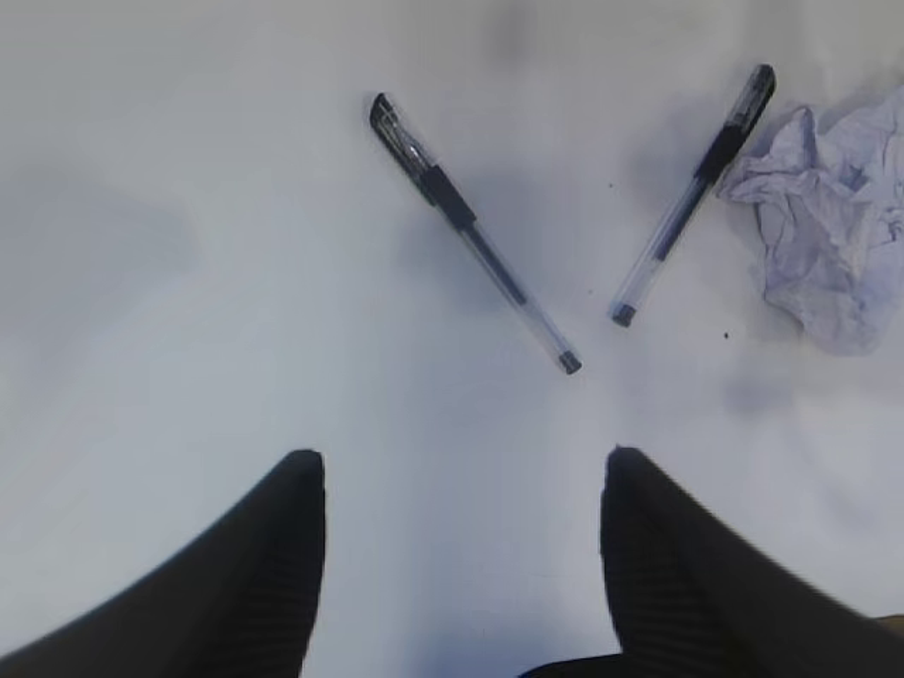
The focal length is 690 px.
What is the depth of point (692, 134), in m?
0.34
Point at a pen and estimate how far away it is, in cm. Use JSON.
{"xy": [393, 133], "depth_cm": 30.8}
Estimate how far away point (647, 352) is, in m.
0.33
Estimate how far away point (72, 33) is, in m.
0.28
